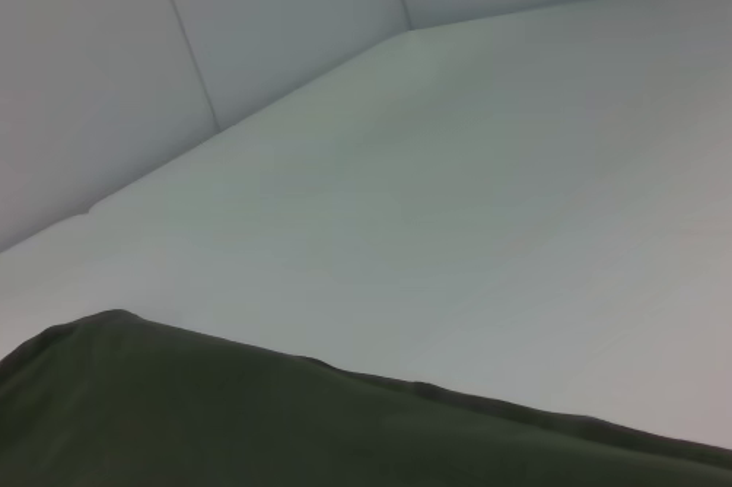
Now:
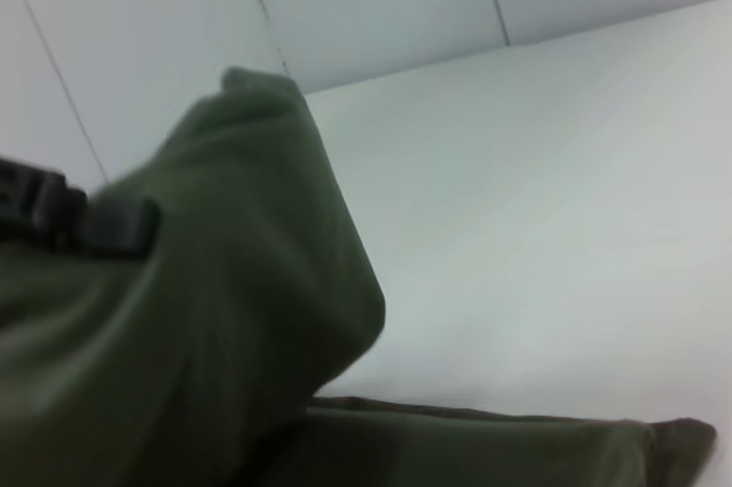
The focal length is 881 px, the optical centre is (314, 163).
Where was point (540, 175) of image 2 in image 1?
[692, 145]
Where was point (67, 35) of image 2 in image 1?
out of view
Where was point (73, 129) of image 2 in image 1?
[179, 49]
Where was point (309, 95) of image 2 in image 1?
[424, 28]
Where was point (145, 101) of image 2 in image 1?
[253, 24]
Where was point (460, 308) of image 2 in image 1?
[596, 297]
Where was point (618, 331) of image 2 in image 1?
out of view
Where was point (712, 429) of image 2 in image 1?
out of view
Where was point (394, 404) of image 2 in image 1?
[517, 405]
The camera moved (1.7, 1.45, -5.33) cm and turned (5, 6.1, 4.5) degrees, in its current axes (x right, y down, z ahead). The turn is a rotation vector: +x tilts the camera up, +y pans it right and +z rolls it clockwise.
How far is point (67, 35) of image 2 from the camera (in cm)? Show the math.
Match in image 1: out of view, so can't triangulate
Estimated depth ≈ 111.8 cm
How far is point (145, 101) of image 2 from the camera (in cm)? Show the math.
Match in image 1: (253, 24)
Lens distortion: small
With the camera's turn undone = (253, 24) rotated by (-5, -6.1, -4.5) degrees = (151, 109)
Shift in y = 109 - 101 = 8 px, too small to triangulate
Estimated depth ≈ 120.4 cm
